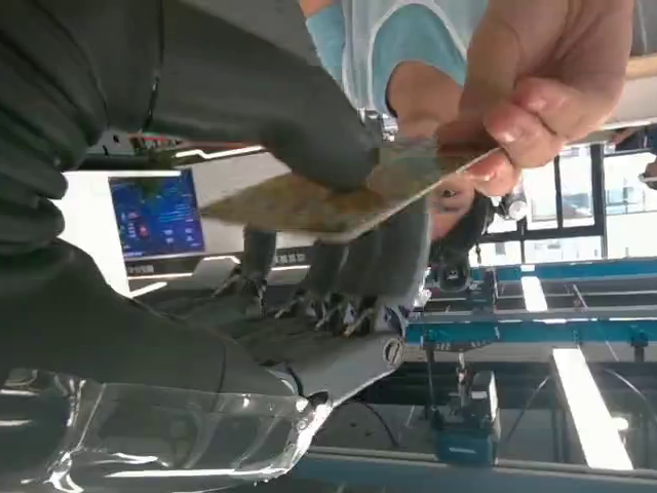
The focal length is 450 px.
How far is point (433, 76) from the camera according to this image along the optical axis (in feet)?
2.108

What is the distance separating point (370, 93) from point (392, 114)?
51 millimetres

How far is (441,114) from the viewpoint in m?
0.654

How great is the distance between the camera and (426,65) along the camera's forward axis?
645 mm

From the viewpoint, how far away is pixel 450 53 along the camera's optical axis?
0.612m

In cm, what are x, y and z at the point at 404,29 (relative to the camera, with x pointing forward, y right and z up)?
(63.9, 11.2, 31.6)

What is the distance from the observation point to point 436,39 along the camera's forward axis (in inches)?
24.17

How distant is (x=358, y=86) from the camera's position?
0.758 m

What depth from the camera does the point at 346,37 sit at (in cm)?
72.1

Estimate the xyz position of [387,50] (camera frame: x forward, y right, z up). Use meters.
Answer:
(0.676, 0.092, 0.300)

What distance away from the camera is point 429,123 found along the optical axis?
669 millimetres
